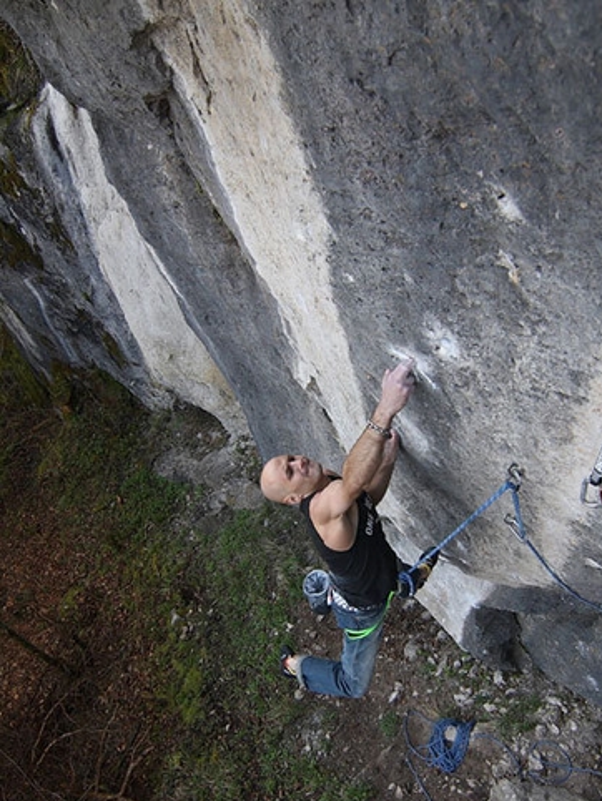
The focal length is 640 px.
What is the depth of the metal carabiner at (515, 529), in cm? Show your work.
Edge pixels: (507, 514), (527, 540)
Real size: about 17.6 cm
Size in pixels = sqrt((527 - 507)^2 + (540 - 514)^2) = 33 px
Depth = focal length * real size / size in pixels = 640 * 17.6 / 33 = 341.3 cm
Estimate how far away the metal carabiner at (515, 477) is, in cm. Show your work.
Edge pixels: (515, 462), (515, 489)
Real size: about 12.4 cm
Size in pixels = 489 - 462 = 27 px
Depth = focal length * real size / size in pixels = 640 * 12.4 / 27 = 293.9 cm
